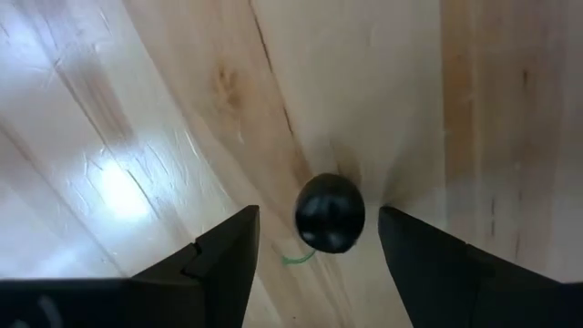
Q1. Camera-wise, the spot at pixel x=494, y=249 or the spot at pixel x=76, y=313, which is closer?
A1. the spot at pixel x=76, y=313

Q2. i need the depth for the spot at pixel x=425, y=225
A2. 8.5 centimetres

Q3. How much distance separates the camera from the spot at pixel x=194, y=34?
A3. 11.2 centimetres

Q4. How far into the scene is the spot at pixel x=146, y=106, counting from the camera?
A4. 13.2 centimetres

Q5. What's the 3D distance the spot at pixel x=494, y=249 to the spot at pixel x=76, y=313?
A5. 16.2 centimetres

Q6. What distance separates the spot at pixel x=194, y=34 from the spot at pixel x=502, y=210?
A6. 14.8 centimetres

